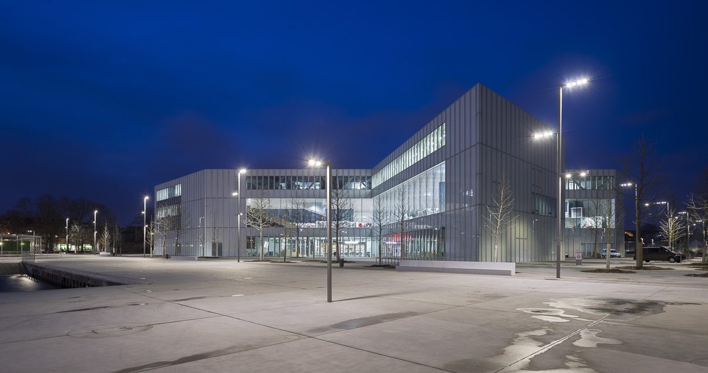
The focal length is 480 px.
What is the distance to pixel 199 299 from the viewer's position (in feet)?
53.8

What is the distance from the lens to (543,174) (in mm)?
52094

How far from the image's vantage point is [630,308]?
13555 millimetres

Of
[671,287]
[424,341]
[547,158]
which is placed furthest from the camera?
[547,158]

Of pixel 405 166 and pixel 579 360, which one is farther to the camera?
pixel 405 166

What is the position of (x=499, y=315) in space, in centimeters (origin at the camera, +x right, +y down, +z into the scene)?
(375, 333, 1234)

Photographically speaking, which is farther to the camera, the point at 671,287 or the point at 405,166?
the point at 405,166

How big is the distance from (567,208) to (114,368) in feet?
264

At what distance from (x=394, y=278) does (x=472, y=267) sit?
20.4 feet

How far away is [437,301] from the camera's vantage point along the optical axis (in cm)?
1555

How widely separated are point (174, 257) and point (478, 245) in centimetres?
4525

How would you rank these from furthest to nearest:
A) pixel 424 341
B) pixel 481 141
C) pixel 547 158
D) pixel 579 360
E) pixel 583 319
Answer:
pixel 547 158 > pixel 481 141 > pixel 583 319 > pixel 424 341 > pixel 579 360

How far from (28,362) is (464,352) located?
724 centimetres

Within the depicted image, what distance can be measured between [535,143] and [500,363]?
46.1 metres

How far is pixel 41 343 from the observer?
9.30 meters

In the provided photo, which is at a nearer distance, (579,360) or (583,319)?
(579,360)

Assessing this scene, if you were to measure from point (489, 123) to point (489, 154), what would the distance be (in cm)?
268

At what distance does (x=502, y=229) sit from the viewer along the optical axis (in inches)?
1650

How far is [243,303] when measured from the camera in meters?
15.2

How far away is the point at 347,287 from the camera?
21.0 metres

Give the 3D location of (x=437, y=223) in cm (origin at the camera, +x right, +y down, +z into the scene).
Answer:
(807, 361, 4612)

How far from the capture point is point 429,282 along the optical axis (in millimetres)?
23812

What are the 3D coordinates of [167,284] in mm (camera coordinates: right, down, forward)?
(-8977, 4733, 23000)
